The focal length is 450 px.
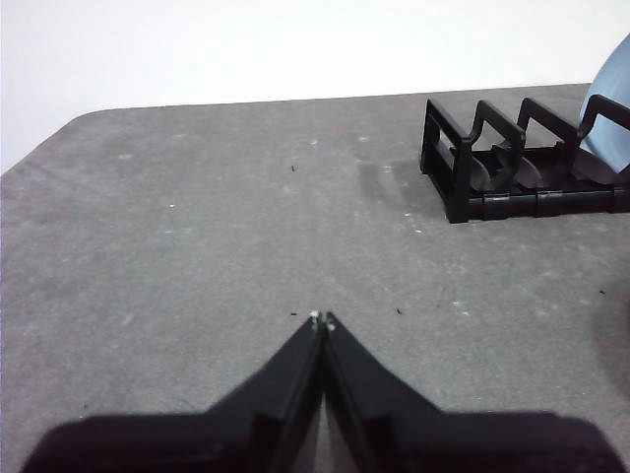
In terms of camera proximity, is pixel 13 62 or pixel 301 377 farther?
pixel 13 62

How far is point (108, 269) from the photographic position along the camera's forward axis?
1.168 feet

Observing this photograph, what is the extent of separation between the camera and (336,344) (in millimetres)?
108

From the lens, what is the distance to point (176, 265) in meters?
0.358

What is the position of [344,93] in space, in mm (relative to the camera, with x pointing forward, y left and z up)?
(716, -35, 230)

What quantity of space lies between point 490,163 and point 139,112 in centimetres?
51.7

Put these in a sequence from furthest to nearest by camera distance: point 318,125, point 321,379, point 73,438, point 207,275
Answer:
1. point 318,125
2. point 207,275
3. point 321,379
4. point 73,438

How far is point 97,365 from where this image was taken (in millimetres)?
276

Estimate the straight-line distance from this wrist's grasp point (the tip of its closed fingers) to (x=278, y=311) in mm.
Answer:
181

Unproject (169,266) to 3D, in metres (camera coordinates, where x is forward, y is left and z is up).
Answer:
(0.357, 0.122, -0.023)

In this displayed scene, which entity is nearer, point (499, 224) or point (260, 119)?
point (499, 224)

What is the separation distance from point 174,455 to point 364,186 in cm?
42.1

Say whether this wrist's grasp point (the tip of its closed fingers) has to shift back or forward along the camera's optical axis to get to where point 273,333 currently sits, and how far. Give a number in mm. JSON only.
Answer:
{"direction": "forward", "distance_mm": 160}

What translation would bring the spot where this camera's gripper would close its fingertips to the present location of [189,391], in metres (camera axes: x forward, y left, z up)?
(0.125, 0.076, -0.062)

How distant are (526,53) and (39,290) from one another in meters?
0.728

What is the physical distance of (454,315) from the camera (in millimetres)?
302

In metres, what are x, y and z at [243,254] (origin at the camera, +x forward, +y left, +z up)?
(0.367, 0.065, -0.014)

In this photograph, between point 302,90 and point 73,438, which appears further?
point 302,90

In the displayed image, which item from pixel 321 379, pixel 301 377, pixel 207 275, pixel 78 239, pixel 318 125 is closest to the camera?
pixel 301 377

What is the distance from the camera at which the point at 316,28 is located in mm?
663

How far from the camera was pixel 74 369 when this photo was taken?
0.274 m

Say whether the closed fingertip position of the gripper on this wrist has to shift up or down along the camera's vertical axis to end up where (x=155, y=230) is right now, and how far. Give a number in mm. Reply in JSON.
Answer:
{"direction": "up", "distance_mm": 33}

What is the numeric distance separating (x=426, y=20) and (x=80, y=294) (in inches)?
23.63

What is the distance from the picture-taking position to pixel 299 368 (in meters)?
0.095

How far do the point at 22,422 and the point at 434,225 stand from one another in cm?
32.4

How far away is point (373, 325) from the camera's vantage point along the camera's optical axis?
296mm

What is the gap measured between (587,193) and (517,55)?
1.326ft
